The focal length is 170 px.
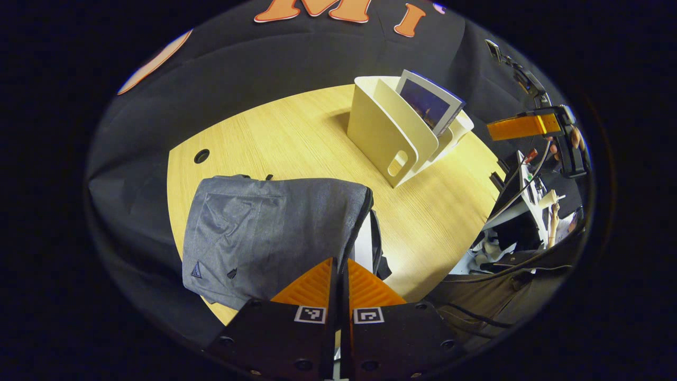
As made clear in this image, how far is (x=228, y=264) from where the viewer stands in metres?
0.228

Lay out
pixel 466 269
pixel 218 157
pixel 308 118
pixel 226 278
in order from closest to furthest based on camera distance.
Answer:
pixel 226 278
pixel 218 157
pixel 308 118
pixel 466 269

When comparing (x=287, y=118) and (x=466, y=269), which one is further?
(x=466, y=269)

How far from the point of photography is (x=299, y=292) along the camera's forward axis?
0.289 ft

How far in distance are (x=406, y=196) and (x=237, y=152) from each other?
465 mm

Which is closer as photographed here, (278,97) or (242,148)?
(242,148)

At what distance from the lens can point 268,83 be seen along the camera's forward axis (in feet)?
1.329

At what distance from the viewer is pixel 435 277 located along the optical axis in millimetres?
307

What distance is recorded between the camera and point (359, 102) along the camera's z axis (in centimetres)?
33.4

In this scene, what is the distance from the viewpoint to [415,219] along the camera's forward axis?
1.212ft

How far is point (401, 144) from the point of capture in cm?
30.0

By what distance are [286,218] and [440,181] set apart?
1.411 feet

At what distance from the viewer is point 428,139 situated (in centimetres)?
32.6

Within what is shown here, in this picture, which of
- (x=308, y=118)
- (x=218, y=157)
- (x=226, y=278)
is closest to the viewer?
(x=226, y=278)

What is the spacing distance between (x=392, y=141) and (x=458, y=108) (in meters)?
0.183

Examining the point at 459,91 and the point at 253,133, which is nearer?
the point at 253,133

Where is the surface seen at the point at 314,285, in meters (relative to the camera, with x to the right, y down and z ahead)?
(-0.015, 0.070, 0.098)

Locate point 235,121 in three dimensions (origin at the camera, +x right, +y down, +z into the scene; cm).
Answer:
(-34.2, -27.7, 44.3)

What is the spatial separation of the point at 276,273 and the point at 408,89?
52.1 cm

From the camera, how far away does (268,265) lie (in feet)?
0.770

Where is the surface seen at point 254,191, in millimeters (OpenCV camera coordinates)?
(-160, -6, 300)

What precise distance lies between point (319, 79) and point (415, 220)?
640mm

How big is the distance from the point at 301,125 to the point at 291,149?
112 mm
